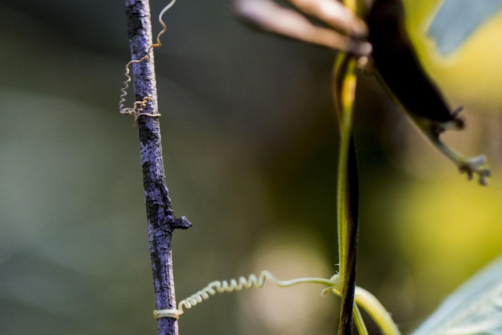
Longest visible extent of the dark brown pod at column 405, row 66?
Answer:
Approximately 2.7 centimeters
Edge to edge, how wide is the dark brown pod at column 405, row 66?
Answer:
Approximately 0.8 centimeters
what length is the coiled tendril at column 236, row 287
Answer:
Approximately 4.4 centimeters
Of the two, the dry wooden stick at column 157, row 234 and the dark brown pod at column 405, row 66, which is closest to the camera?
Answer:
The dark brown pod
How much is the width of the coiled tendril at column 236, row 287?
Answer:
Approximately 0.3 centimeters
How far would I have to move to get from the coiled tendril at column 236, row 287 to the dark brown pod at column 405, row 66 in a straight line?
Answer:
Approximately 7.7 centimeters
